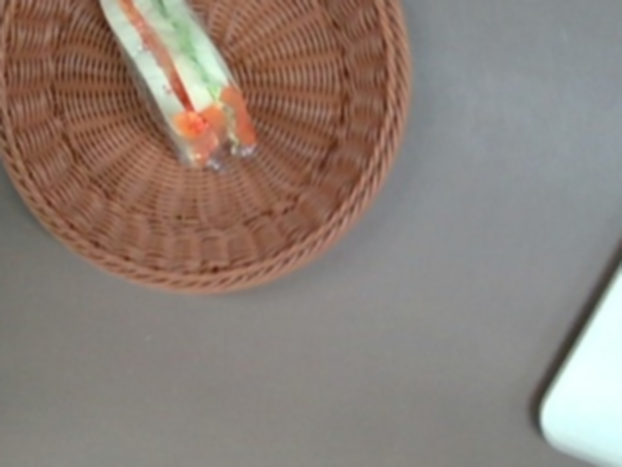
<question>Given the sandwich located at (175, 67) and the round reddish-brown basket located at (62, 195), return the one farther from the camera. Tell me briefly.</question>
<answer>The round reddish-brown basket sits farther back.</answer>
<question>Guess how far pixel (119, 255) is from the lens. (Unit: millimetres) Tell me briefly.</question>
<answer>About 505mm from the camera.</answer>
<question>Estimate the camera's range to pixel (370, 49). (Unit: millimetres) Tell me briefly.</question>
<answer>It's 501mm away.</answer>
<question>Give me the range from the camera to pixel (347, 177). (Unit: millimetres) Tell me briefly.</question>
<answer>The depth is 517mm.</answer>
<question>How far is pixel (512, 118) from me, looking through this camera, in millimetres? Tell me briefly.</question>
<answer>The depth is 561mm.</answer>
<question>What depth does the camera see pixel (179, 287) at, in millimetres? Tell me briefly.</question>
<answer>Its depth is about 512mm.</answer>
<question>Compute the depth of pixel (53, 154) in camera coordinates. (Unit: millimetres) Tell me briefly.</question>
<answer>I'd estimate 505mm.</answer>
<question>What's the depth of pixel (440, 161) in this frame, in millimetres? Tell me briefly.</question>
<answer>The camera is 563mm from pixel (440, 161).</answer>
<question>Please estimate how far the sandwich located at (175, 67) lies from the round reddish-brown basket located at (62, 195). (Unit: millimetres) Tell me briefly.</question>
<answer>The distance is about 153mm.</answer>
